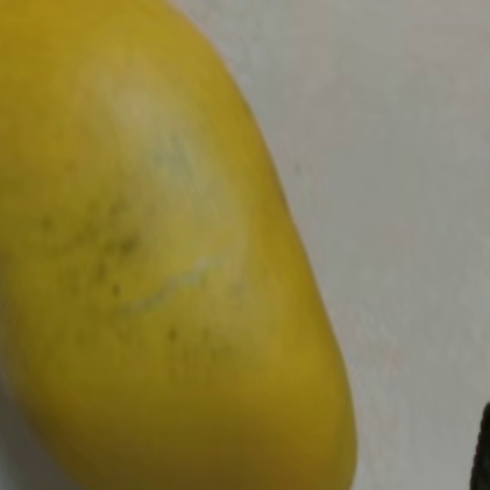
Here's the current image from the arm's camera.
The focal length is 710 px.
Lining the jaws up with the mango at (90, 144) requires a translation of 1 inch to the left and 2 inches up.
